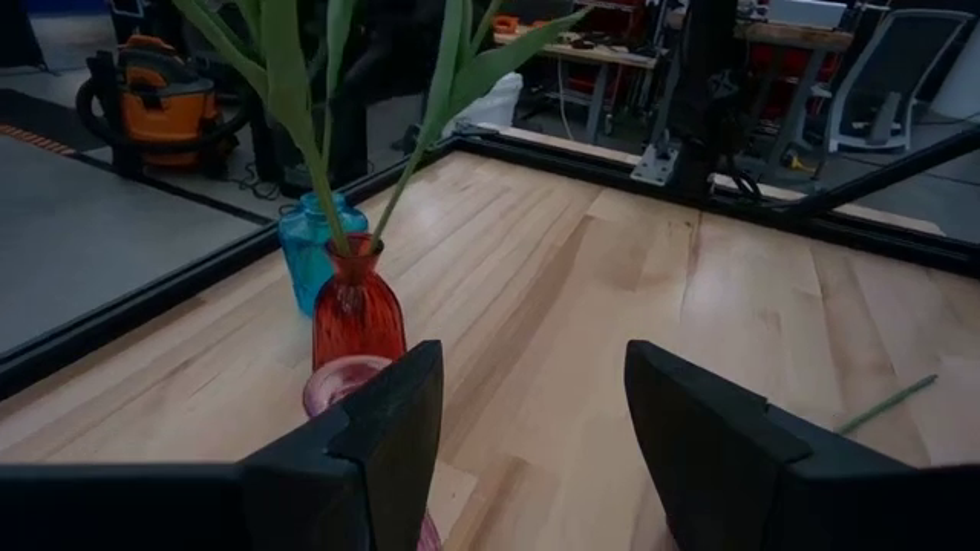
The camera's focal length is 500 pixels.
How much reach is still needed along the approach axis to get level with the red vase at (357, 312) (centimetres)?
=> 20 cm
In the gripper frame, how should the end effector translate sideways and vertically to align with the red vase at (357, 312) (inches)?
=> 4 in left, then 3 in down
